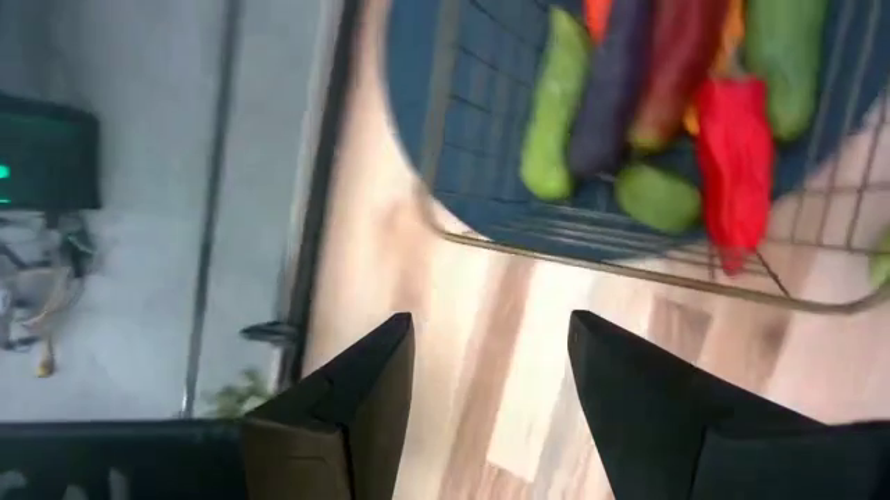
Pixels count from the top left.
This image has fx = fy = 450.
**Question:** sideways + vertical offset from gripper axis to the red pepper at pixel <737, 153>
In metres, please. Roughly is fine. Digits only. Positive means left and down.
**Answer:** -0.16, -0.02

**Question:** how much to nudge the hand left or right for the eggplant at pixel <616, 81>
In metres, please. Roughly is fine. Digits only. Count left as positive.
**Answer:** -0.09

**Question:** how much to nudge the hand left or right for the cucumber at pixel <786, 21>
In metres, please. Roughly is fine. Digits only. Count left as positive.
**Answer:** -0.18

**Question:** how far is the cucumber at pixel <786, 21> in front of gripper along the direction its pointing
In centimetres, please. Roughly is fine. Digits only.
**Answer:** 19

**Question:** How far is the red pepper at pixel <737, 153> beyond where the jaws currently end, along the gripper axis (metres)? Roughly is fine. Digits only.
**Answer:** 0.17

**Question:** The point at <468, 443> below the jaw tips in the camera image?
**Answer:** yes

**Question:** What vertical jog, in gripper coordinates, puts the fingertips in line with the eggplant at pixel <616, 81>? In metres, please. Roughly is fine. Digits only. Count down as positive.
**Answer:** -0.06

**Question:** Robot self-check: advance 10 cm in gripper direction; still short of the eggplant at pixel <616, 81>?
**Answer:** yes

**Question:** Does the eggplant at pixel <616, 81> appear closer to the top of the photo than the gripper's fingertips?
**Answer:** yes

